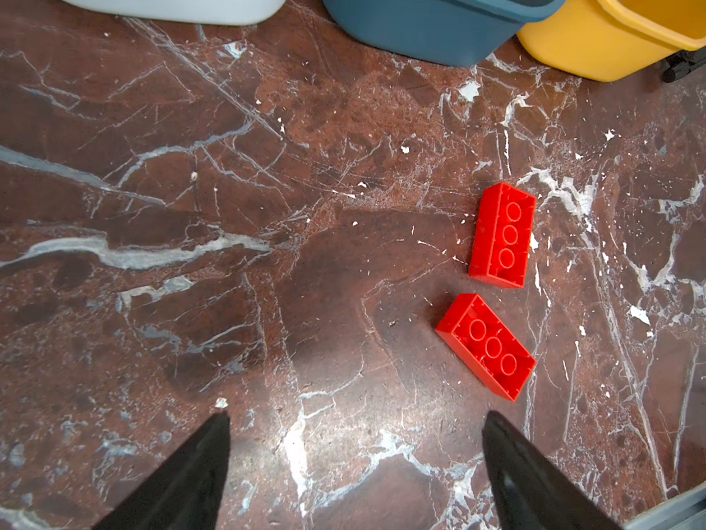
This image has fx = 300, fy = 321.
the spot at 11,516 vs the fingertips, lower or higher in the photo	lower
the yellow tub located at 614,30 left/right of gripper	right
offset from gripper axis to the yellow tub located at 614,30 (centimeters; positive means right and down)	19, -13
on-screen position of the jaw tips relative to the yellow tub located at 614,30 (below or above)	below
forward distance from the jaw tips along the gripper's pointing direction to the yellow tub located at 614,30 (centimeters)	19
